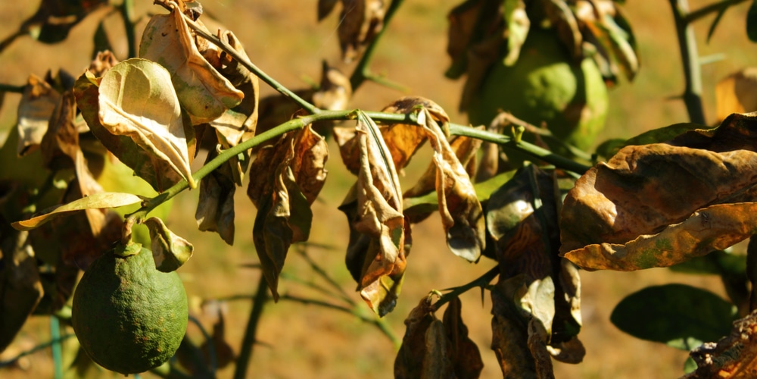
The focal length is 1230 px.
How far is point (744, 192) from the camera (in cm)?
46.9
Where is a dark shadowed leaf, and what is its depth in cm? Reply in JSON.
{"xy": [674, 316], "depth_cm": 58.3}
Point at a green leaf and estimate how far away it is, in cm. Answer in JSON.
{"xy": [79, 205], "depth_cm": 45.1}
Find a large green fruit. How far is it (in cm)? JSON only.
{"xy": [545, 91], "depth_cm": 68.1}
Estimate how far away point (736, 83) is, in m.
0.66
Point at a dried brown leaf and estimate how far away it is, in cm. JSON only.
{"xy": [35, 113], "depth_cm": 58.3}
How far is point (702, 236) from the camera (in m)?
0.46
